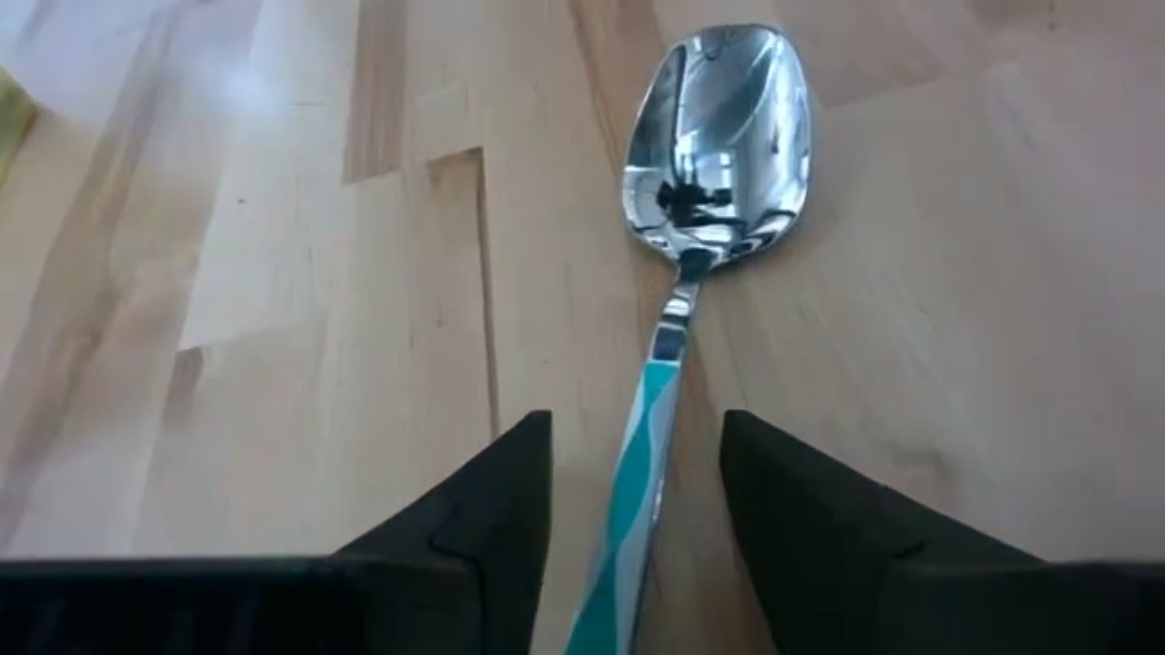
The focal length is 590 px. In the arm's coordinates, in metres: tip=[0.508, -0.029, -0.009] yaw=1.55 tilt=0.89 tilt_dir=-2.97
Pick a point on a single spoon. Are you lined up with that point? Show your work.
Single spoon: at (692, 273)
Where the gripper would land if it went straight down: (642, 435)
Error right in the picture ≈ 0.012 m
Error up in the picture ≈ 0.028 m
Picture right, in the arm's axes = (cos(yaw), sin(yaw)) = (cos(1.55), sin(1.55)) = (0.021, 1.000)
Picture up, in the arm's axes = (-sin(yaw), cos(yaw)) = (-1.000, 0.021)
Move = error right · picture right + error up · picture up = 0.012 · (0.021, 1.000) + 0.028 · (-1.000, 0.021) = (-0.028, 0.013) m
Target = tip + move = (0.508, -0.029) + (-0.028, 0.013) = (0.480, -0.016) m
Length of the move = √((-0.028)² + 0.013²) = 0.031 m
Lined up (within 0.02 m)? 0.031 ≥ 0.02, so no
